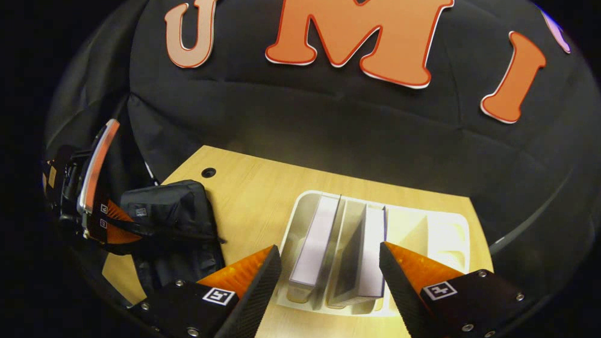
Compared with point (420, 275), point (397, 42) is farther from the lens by 17 cm.
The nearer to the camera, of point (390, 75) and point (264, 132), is point (390, 75).
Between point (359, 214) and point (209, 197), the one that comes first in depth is point (359, 214).
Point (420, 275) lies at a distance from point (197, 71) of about 64 cm.
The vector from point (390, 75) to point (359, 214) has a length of 32 cm.
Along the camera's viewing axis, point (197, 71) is 43 cm out.
